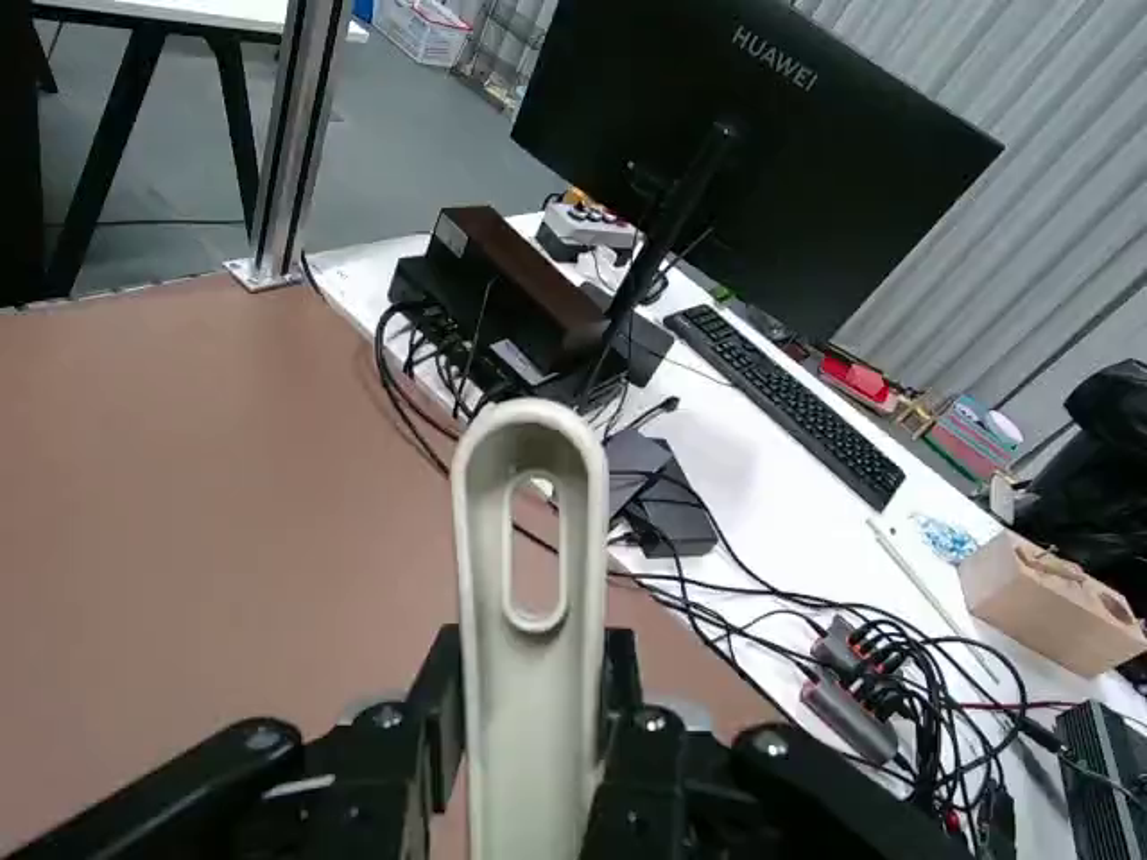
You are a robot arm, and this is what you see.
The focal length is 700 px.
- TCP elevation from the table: 358 mm
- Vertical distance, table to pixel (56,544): 0 mm
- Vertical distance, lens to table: 490 mm
